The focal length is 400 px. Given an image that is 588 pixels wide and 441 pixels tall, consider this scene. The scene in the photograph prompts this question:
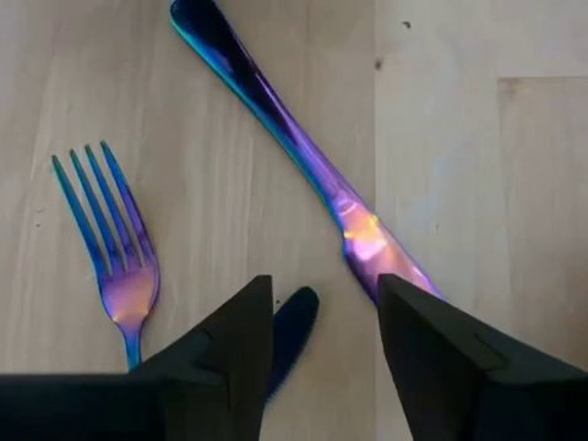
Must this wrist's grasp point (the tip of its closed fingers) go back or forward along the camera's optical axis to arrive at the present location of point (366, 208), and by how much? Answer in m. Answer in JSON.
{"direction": "forward", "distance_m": 0.037}

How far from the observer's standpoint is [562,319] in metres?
0.135

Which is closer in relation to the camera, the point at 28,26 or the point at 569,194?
the point at 569,194

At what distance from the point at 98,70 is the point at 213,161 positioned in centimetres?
6.7

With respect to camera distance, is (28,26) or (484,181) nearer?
(484,181)

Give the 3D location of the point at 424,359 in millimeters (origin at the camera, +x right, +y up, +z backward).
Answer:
(25, -27, -77)

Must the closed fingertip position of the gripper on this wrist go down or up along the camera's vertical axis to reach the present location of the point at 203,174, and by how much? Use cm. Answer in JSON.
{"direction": "up", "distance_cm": 3.7}

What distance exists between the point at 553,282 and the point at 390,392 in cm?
6.8

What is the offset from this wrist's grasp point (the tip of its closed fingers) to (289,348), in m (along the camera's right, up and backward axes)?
(-0.010, -0.024, -0.026)

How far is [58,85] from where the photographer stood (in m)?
0.168

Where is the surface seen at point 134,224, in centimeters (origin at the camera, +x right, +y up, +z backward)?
(-6.1, -0.2, -15.0)

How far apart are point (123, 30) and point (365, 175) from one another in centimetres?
12.3

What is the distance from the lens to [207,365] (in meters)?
0.060

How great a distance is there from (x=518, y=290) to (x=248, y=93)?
0.123 meters

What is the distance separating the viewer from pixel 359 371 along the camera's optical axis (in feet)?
0.446

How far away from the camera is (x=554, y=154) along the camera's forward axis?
0.483ft

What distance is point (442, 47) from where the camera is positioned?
159 millimetres

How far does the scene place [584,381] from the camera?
0.137 ft

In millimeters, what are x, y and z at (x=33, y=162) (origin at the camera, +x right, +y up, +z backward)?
(-107, 24, -161)

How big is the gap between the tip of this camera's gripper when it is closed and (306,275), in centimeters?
3.5

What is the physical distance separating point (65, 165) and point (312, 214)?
0.337 feet

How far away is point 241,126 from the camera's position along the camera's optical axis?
158mm

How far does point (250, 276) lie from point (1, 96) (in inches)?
5.31

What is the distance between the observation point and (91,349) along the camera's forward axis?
144 mm
